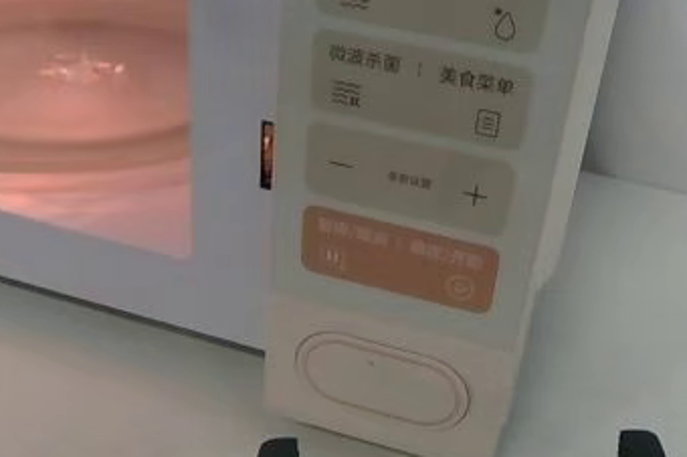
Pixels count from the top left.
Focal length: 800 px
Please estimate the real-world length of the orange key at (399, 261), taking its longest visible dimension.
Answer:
0.060 m
